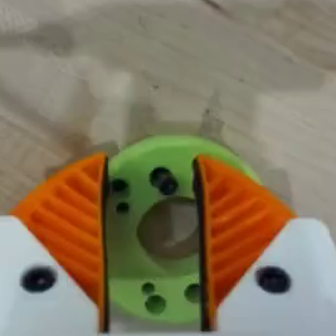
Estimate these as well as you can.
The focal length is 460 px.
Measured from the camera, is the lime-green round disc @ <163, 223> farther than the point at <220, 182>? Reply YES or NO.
YES

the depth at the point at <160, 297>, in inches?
8.9in

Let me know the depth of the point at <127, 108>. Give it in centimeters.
21.9cm

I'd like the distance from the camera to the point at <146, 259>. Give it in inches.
8.5in

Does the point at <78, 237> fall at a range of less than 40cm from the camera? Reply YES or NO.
YES

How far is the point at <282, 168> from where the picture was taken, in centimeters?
23.2cm

